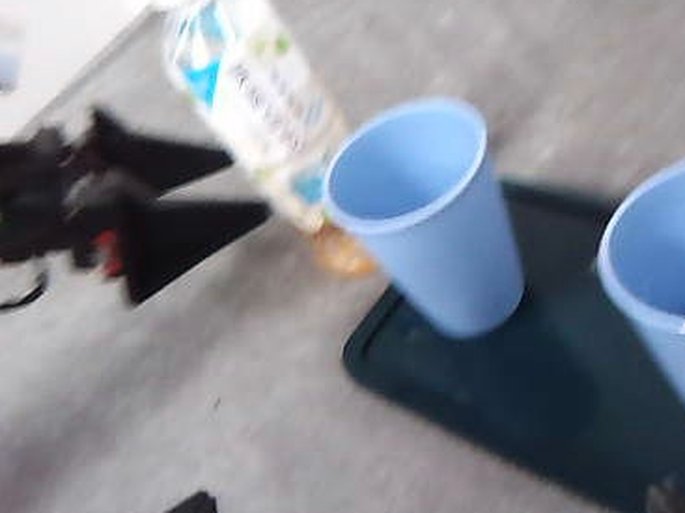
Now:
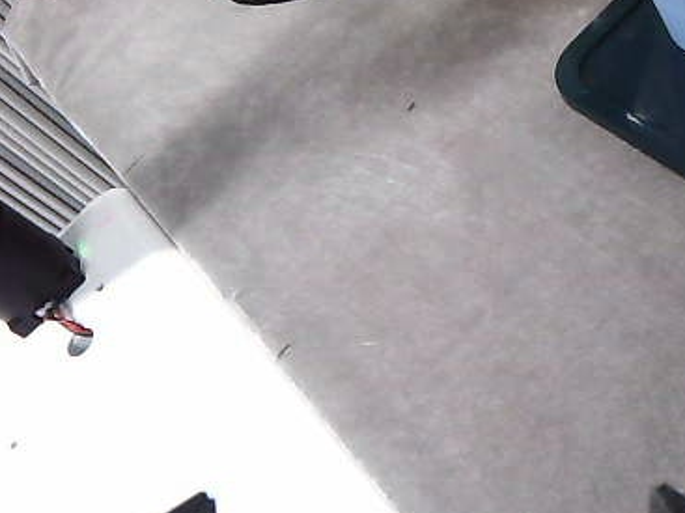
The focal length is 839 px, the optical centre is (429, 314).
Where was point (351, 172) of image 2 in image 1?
[165, 474]
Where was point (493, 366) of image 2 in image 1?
out of view
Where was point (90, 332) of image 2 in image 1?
out of view
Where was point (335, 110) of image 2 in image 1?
[145, 416]
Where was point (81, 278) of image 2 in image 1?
out of view
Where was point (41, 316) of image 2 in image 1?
out of view
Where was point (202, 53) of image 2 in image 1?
[8, 374]
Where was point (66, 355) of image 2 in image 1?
out of view
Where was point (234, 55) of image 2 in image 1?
[41, 372]
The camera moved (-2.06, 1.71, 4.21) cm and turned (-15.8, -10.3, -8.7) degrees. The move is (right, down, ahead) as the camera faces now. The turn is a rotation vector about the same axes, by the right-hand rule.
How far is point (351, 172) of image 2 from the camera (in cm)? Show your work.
Same point in image 1: (165, 474)
Lens distortion: small
Without the rotation = (165, 474) rotated by (15.8, 10.3, 8.7) degrees = (323, 211)
Parallax in y = 211 − 172 = 39 px
Pixels from centre = 211 − 314 = -103 px
Depth = (focal length × move down − pixels from centre × move ahead) ÷ parallax = (839 × 1.71 − (-103) × 4.21) ÷ 39 = (1434.69 − (-433.63)) ÷ 39 = 1868.32 ÷ 39 = 47.9 cm
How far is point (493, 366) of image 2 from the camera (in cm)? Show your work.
Same point in image 1: out of view, so can't triangulate
Estimated depth ≈ 38.0 cm
